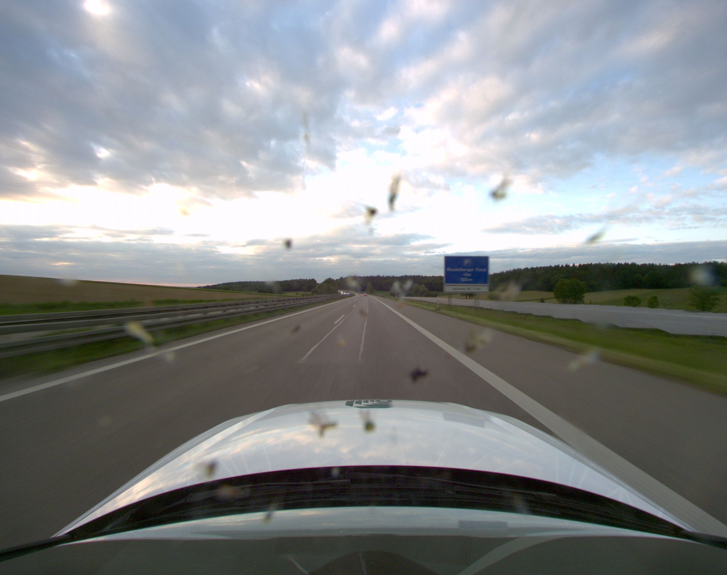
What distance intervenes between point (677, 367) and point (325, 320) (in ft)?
45.3

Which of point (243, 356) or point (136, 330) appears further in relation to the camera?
point (136, 330)

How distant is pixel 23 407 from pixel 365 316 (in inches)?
611

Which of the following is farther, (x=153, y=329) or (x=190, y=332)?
(x=190, y=332)

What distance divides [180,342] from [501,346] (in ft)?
32.7

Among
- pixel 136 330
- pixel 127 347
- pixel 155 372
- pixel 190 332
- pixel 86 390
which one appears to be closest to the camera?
pixel 86 390

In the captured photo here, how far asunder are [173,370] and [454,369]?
561 centimetres

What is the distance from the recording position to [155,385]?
16.1ft

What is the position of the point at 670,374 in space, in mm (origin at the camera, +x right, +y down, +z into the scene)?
(5372, 1508, 4975)

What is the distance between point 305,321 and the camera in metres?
16.1

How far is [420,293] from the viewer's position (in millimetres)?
25857

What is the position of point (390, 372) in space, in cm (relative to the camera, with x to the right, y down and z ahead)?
(52, 158, 543)

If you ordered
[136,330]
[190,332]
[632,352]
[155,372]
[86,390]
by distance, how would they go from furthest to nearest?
[190,332], [136,330], [632,352], [155,372], [86,390]

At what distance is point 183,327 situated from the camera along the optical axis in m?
11.3

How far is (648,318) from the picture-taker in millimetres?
59401

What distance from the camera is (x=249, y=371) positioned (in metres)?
5.71

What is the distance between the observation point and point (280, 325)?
45.7ft

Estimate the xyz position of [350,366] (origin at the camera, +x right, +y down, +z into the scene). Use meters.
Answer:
(-0.27, 1.64, 6.00)

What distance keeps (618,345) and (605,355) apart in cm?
268

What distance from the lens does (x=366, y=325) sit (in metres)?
13.2

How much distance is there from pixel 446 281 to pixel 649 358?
19.6 m

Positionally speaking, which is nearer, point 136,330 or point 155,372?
point 155,372

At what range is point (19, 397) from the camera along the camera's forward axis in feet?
14.5
